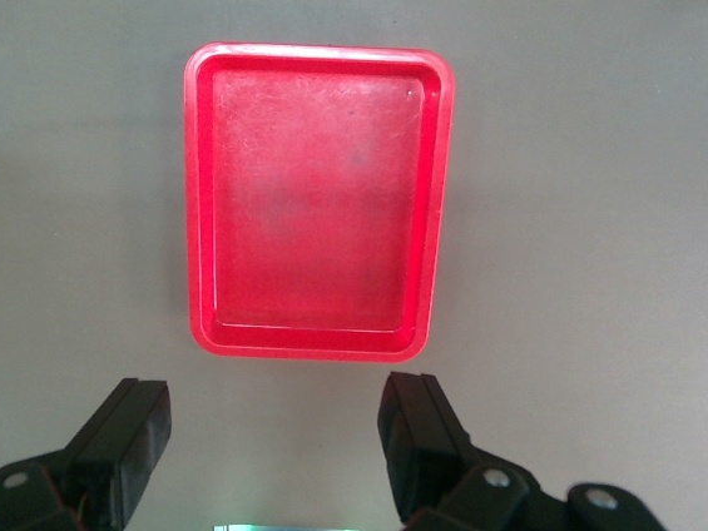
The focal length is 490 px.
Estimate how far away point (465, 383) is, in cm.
58.5
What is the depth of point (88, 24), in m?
0.492
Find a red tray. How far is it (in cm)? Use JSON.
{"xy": [316, 145], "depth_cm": 51.6}
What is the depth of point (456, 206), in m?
0.530
